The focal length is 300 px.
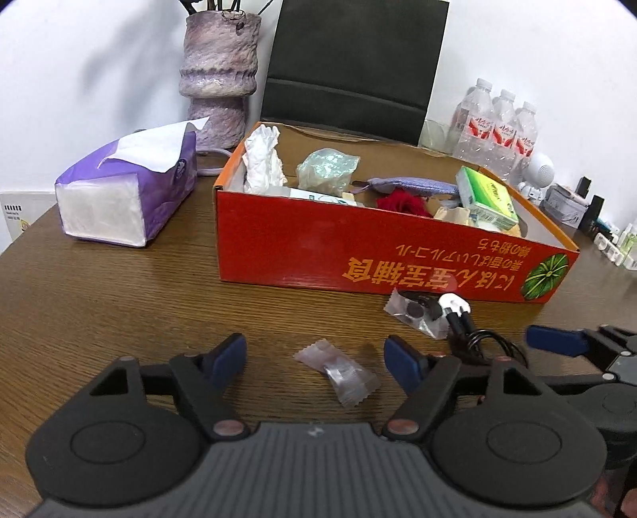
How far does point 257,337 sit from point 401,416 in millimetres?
124

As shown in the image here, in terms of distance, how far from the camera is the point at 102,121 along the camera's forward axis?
0.494 m

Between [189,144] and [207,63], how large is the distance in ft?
0.690

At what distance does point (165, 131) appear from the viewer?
22.5cm

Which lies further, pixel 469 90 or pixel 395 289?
pixel 469 90

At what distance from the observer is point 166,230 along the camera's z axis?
248 millimetres

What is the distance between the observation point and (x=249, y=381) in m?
0.150

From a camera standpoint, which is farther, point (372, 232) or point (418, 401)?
point (372, 232)

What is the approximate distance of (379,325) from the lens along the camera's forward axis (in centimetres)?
19.8

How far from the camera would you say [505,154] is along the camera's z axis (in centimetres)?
49.2

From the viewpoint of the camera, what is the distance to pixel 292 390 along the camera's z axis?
15.0 centimetres

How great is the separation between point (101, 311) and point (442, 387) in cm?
20.3

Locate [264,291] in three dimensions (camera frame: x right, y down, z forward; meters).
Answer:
(-0.037, 0.017, 0.207)

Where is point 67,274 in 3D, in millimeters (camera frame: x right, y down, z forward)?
(-205, 5, 180)

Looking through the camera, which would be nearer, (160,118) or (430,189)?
(430,189)

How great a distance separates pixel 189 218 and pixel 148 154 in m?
0.078

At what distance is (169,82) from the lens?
463 mm

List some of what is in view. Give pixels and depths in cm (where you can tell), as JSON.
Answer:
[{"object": "black paper bag", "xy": [354, 72], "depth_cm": 37.8}, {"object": "desk", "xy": [120, 303], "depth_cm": 17.2}, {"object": "purple tissue pack", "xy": [124, 195], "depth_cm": 19.0}, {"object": "vase", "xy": [219, 76], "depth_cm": 36.9}, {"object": "small clear wrapped packet", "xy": [339, 371]}]
